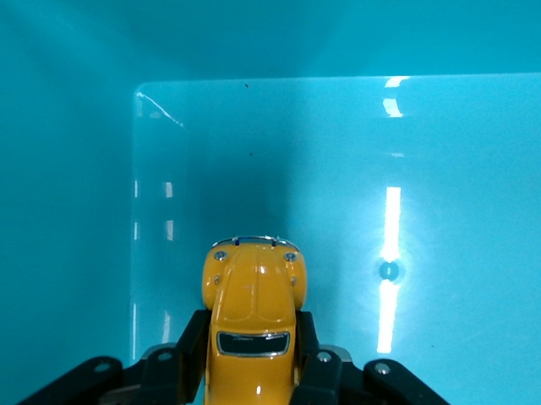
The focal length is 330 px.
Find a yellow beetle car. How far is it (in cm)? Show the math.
Location: (254, 276)
Opposite edges: (210, 320), (295, 320)
Size in pixels = 295 − 210 = 85 px
Real size ≈ 3.4 cm
Distance from the camera = focal length × real size / size in pixels = 330 × 3.4 / 85 = 13.2 cm
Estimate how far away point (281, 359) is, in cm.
12.4
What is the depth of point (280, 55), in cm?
16.0
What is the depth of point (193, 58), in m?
0.163
